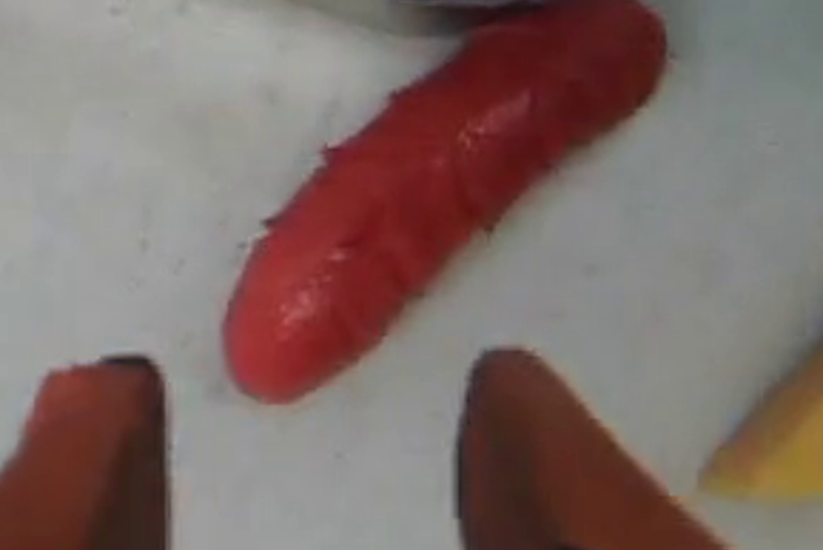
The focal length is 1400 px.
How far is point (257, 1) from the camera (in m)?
0.258
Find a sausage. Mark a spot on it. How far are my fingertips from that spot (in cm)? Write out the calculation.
Where the fingertips would meet: pixel (319, 463), depth ≈ 12.0 cm
Sausage: pixel (553, 75), depth ≈ 23.5 cm
Forward = object depth - fingertip depth = 23.5 - 12.0 = 11.5 cm
Right of the fingertips ≈ 4.1 cm
Down from the fingertips ≈ -3.4 cm
Straight-line distance = √(forward² + right² + down²) = √(11.5² + 4.1² + (-3.4)²) = 12.7 cm
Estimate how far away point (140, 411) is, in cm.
10.3
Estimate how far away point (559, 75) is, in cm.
23.6
